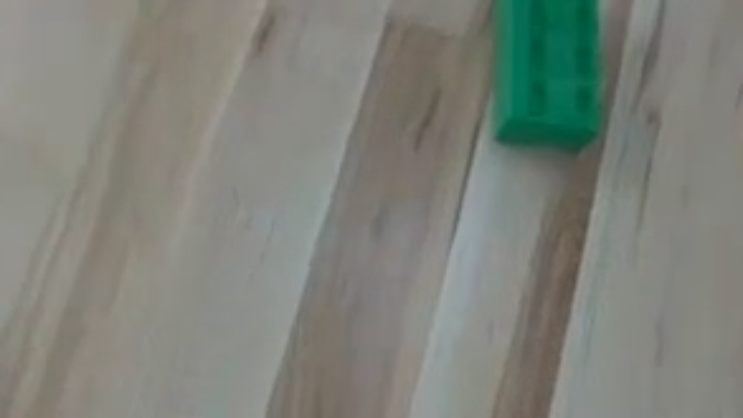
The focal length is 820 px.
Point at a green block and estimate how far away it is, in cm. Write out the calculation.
Position in the image: (551, 87)
Endpoints: (497, 53), (599, 57)
Span in the image = √((599 − 497)² + (57 − 53)²) = 102 px
Actual span ≈ 3.4 cm
Depth = focal length × actual span ÷ span in the image = 820 × 3.4 ÷ 102 = 27.3 cm
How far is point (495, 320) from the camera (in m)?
0.27
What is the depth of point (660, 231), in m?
0.28
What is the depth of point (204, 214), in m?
0.27
